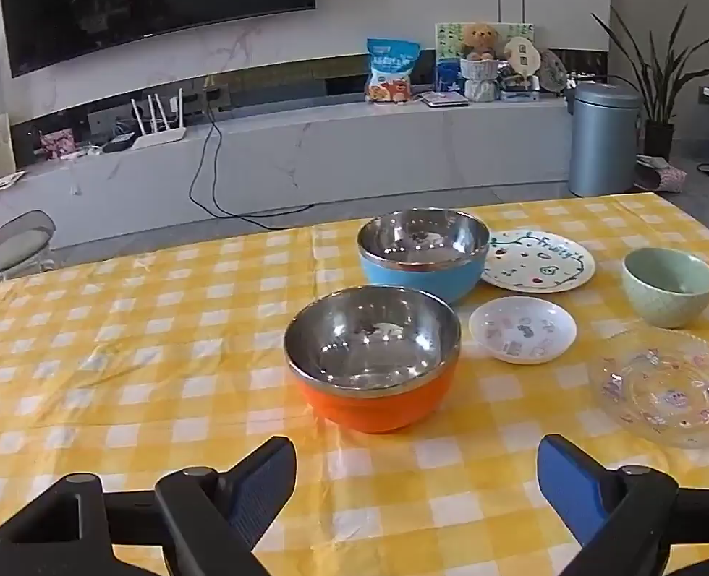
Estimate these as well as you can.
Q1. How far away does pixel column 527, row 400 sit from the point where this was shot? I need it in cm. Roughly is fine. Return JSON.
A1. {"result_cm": 41}

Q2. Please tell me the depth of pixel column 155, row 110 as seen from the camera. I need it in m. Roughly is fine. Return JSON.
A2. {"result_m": 1.89}

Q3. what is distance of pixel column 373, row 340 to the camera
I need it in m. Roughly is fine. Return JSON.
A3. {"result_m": 0.42}

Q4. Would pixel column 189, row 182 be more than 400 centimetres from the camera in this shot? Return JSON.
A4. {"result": false}

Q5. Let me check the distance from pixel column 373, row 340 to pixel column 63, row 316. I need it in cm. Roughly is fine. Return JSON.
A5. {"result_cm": 42}

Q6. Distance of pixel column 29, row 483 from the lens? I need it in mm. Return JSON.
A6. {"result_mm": 371}

